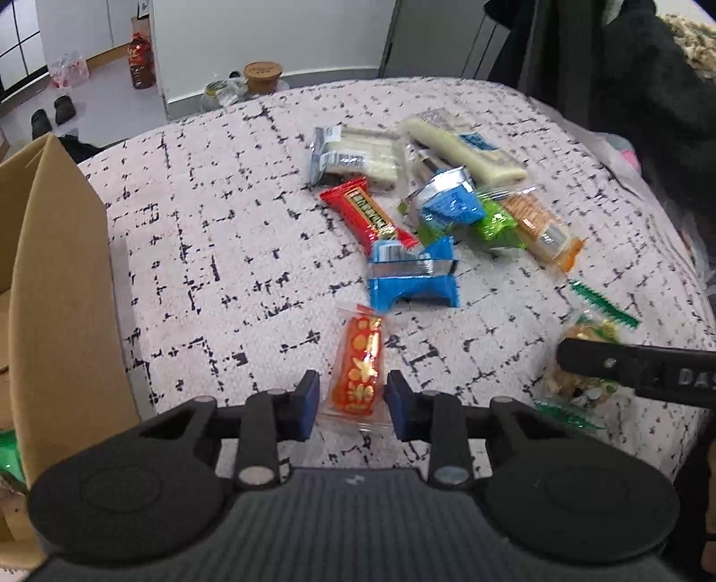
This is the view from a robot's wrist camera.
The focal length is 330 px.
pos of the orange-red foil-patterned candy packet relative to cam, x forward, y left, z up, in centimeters (15.2, -0.2, -3.1)
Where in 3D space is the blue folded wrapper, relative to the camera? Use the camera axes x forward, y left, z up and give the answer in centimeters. (18.8, -3.3, 1.0)
